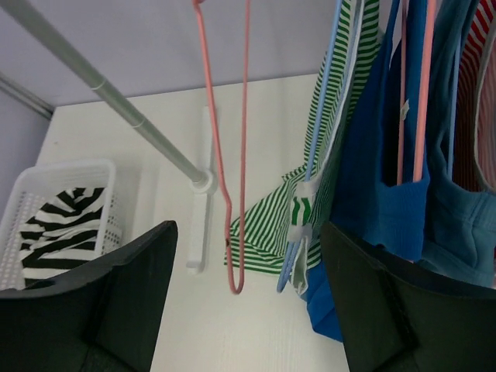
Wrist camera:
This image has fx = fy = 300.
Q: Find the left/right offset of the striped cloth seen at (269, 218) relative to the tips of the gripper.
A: 37 mm right
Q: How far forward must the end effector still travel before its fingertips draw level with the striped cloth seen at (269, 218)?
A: ~250 mm
